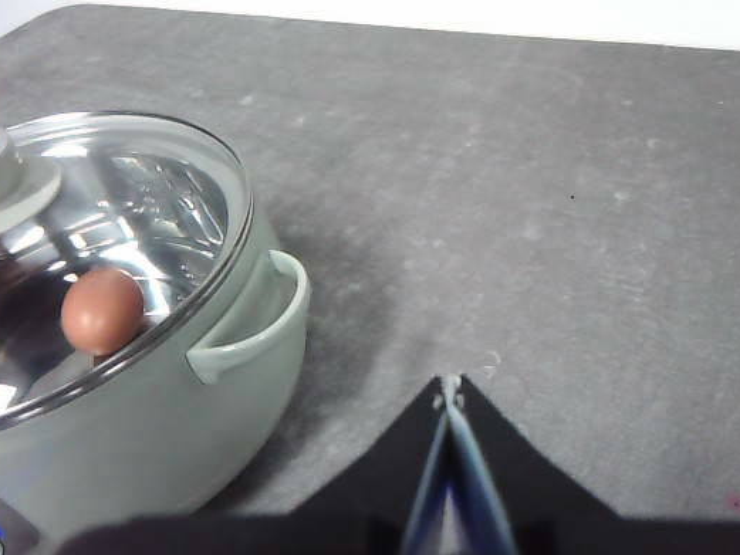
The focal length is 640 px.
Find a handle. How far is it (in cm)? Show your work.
Position in the image: (209, 359)
Endpoints: (212, 383), (303, 267)
Apparent size = √((303 - 212)² + (383 - 267)²) = 147 px
True size ≈ 6.8 cm
Distance = focal length · true size / apparent size = 640 · 6.8 / 147 = 29.6 cm
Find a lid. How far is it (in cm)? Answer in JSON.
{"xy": [137, 193], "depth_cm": 41.2}
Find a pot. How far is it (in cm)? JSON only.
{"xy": [137, 430], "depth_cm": 28.5}
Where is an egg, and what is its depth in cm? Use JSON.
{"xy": [102, 307], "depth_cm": 36.3}
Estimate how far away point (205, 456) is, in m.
0.32
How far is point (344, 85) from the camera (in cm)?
69.0
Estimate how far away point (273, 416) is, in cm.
35.5
